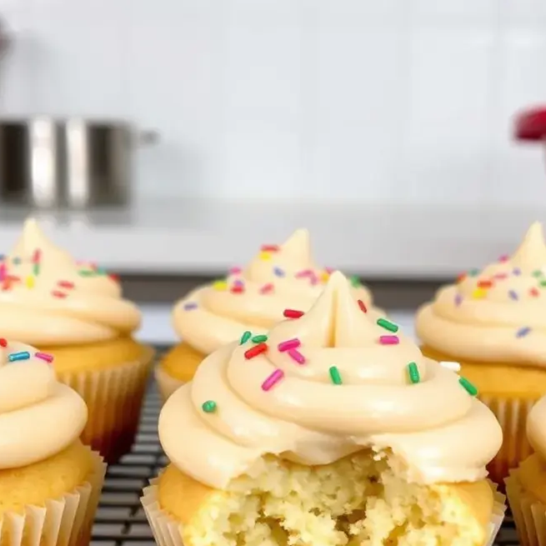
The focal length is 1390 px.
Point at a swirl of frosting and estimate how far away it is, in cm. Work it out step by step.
Pixel: (328, 402)
Edge pixels: (172, 398), (495, 419)
Size in pixels = √((495 - 172)² + (419 - 398)²) = 324 px
Actual size ≈ 6.3 cm
Distance from the camera = focal length · actual size / size in pixels = 1390 · 6.3 / 324 = 27.0 cm
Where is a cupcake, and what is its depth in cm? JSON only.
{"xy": [325, 498], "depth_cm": 28.1}
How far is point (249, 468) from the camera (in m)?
0.27
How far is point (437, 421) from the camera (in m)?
0.27
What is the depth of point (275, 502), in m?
0.28
